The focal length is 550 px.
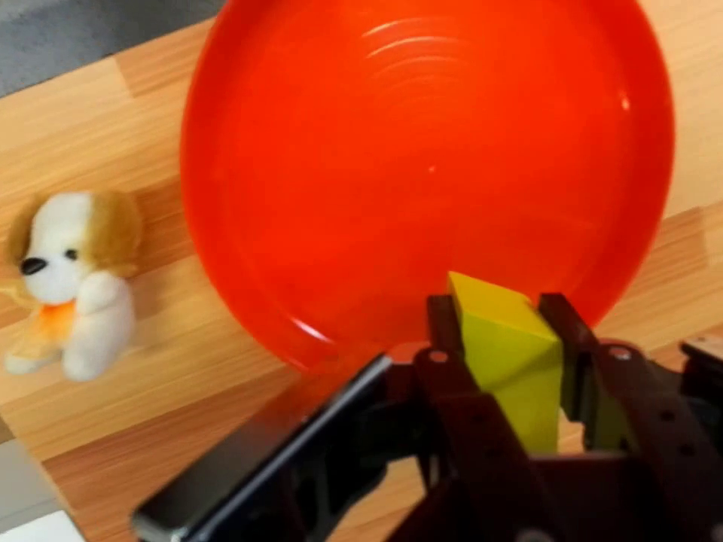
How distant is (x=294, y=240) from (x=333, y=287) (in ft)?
0.082

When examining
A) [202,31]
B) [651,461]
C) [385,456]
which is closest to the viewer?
[651,461]

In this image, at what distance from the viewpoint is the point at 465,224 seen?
0.737 ft

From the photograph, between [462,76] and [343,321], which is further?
[343,321]

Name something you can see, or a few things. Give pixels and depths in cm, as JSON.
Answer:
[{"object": "plate", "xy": [425, 166], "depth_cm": 21.8}, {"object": "block", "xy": [507, 354], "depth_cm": 14.5}]

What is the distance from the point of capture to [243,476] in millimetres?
90

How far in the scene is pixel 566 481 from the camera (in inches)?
3.44

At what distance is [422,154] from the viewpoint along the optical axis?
0.217m

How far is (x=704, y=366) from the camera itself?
11.4cm

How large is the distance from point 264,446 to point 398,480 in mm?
183

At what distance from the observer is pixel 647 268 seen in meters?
0.238

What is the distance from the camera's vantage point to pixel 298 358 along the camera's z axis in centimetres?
22.1

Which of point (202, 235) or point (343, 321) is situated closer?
point (202, 235)

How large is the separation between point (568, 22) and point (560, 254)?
0.295 feet

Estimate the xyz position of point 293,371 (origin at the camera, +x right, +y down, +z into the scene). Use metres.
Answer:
(-0.029, 0.044, 0.243)

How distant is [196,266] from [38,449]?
0.355 ft

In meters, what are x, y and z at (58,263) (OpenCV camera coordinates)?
(-0.099, -0.002, 0.191)

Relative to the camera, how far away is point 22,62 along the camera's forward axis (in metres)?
0.711
